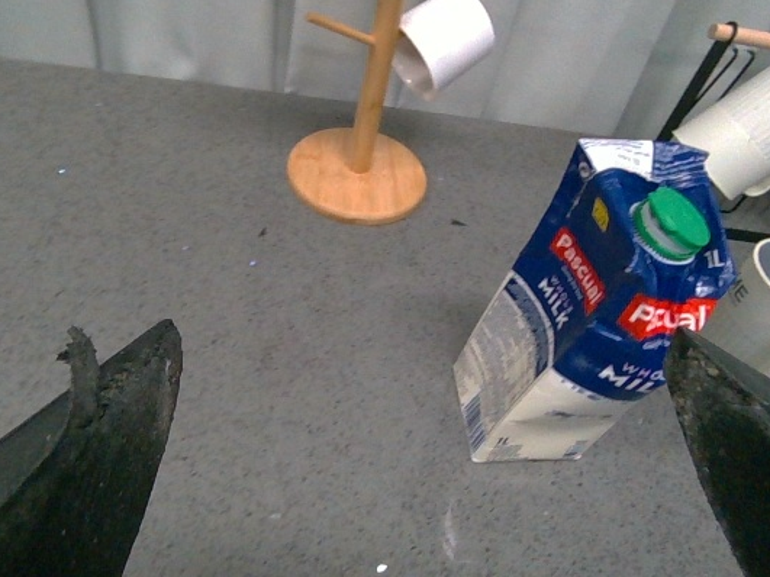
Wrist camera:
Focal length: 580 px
Question: how long is the small white cup at (447, 32)
I need it in centimeters.
Answer: 9.0

Question: From where this photo was taken, how far away is the small white cup at (447, 32), in centimeters?
Answer: 44.1

Question: Looking at the picture, what's the actual width of the small white cup at (447, 32), in centimeters?
Answer: 6.2

Question: Compute the norm of the vector from the small white cup at (447, 32) to the wooden mug tree at (354, 174). I need it in centimeters.
Answer: 14.8

